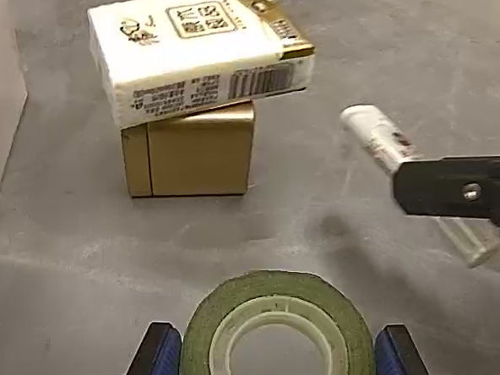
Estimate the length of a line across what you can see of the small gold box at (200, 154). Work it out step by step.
Actual span ≈ 5.1 cm
Edge pixels: (123, 164), (251, 148)
Apparent span = √((251 - 123)² + (164 - 148)²) = 129 px
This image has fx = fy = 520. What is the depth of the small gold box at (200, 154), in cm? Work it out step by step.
Distance = focal length × actual span / apparent span = 520 × 5.1 / 129 = 20.6 cm
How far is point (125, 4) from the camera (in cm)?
18.5
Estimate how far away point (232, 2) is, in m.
0.19
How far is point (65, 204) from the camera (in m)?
0.21
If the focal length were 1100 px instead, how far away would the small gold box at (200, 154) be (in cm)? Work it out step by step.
Distance = focal length × actual span / apparent span = 1100 × 5.1 / 129 = 43.5 cm
